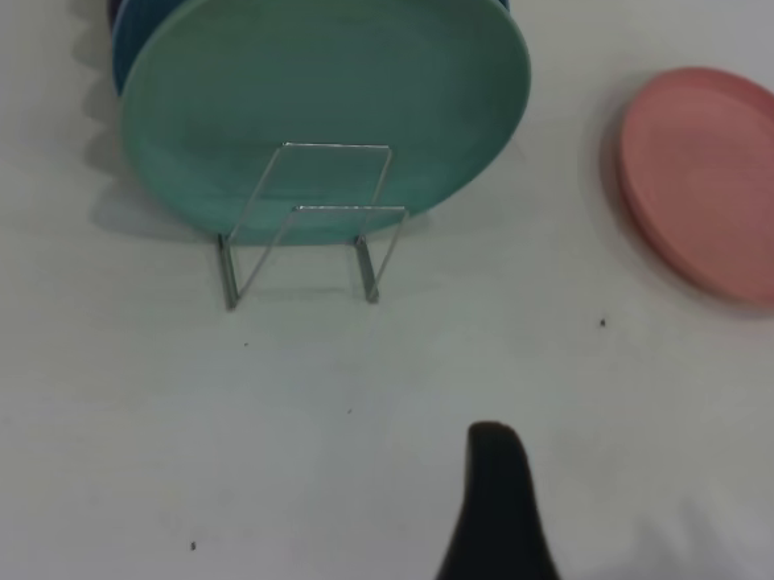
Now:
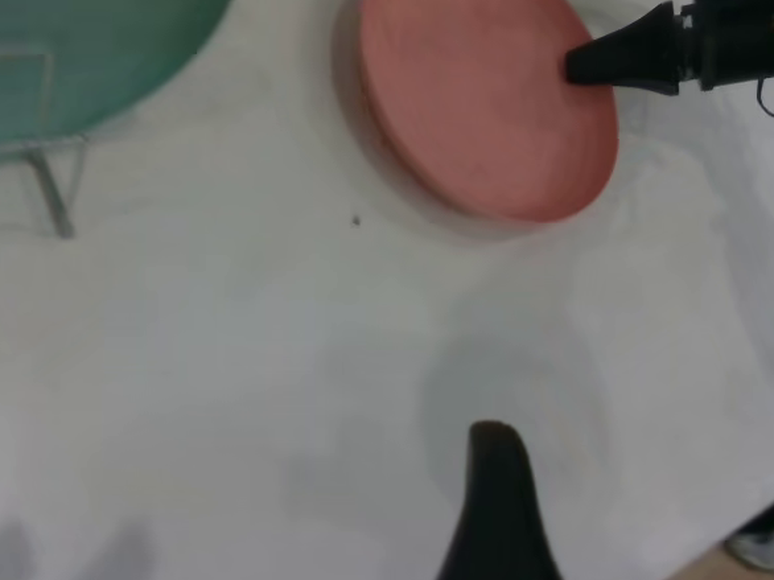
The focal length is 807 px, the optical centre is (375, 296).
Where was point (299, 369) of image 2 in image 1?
[544, 435]
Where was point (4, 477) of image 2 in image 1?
[310, 469]
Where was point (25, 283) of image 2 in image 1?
[341, 330]
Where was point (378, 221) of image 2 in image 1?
[625, 323]
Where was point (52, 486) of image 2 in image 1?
[341, 484]
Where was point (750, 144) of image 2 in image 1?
out of view
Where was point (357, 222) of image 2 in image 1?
[604, 323]
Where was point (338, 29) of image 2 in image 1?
[601, 167]
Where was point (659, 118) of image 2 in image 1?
out of view
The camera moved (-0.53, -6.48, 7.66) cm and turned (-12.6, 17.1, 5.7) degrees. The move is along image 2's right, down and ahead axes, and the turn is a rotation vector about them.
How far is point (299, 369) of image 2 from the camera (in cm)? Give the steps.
In image 1: (544, 435)
Lens distortion: small
Without the rotation = (544, 435) rotated by (12.6, -17.1, -5.7) degrees = (303, 249)
Parallax in y = 249 - 369 = -120 px
Pixels from centre = 249 - 296 = -47 px
Depth = (focal length × move down - pixels from centre × move ahead) / parallax = (807 × (-6.48) - (-47) × 7.66) / (-120) = (-5229.36 - (-360.02)) / (-120) = -4869.34 / (-120) = 40.6 cm
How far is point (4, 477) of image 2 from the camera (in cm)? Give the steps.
In image 1: (310, 469)
Lens distortion: small
Without the rotation = (310, 469) rotated by (12.6, -17.1, -5.7) degrees = (68, 312)
Parallax in y = 312 - 477 = -165 px
Pixels from centre = 312 - 296 = 16 px
Depth = (focal length × move down - pixels from centre × move ahead) / parallax = (807 × (-6.48) - 16 × 7.66) / (-165) = (-5229.36 - 122.56) / (-165) = -5351.92 / (-165) = 32.4 cm
